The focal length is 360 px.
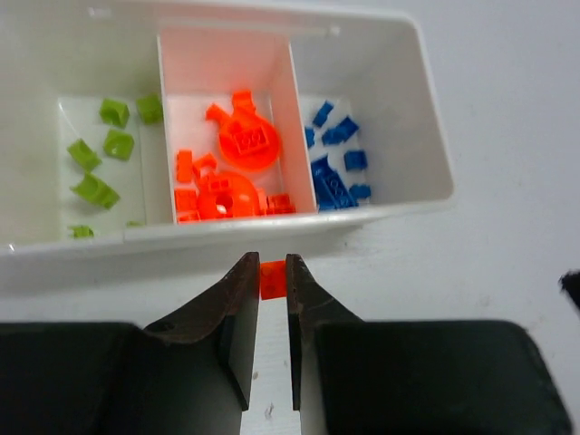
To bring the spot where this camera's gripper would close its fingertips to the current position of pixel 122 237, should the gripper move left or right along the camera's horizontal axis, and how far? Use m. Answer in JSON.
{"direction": "left", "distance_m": 0.075}

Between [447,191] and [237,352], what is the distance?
0.193 m

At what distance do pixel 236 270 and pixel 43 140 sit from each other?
20.3cm

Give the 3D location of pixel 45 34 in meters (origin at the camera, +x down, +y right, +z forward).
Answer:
(-0.112, -0.146, 0.208)

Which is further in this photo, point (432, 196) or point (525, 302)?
point (525, 302)

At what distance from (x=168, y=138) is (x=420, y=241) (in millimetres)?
230

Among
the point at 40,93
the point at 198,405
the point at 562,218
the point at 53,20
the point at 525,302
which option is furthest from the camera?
the point at 562,218

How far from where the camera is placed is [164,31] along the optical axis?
0.718 feet

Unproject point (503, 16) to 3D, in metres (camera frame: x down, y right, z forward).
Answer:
(-0.242, 0.249, 0.413)

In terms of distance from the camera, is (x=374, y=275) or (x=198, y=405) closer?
(x=198, y=405)

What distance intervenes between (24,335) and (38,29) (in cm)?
24.3

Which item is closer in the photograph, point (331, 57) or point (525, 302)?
point (331, 57)

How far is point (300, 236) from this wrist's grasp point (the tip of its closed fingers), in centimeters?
14.2

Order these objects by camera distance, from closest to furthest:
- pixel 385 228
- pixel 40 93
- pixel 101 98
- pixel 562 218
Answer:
pixel 40 93, pixel 101 98, pixel 385 228, pixel 562 218

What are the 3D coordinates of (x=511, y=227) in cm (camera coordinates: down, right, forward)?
(0.5, 22.0, 35.2)

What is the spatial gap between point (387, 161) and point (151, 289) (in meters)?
0.204

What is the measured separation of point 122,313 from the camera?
0.245 m

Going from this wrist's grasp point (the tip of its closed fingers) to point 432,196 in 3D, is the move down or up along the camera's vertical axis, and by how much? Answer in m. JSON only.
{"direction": "up", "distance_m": 0.034}

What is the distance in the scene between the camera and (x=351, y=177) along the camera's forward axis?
0.309 m

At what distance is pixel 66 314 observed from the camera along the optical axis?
0.775 feet

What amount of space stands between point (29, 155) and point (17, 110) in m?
0.027

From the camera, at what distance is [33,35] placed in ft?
0.678

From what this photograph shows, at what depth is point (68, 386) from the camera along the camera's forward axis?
0.098ft

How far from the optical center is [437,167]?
0.235m

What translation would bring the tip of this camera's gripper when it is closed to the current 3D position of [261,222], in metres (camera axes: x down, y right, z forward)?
(-0.016, -0.010, 0.037)

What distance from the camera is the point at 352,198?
28.3 centimetres

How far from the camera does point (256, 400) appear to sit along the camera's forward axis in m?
0.257
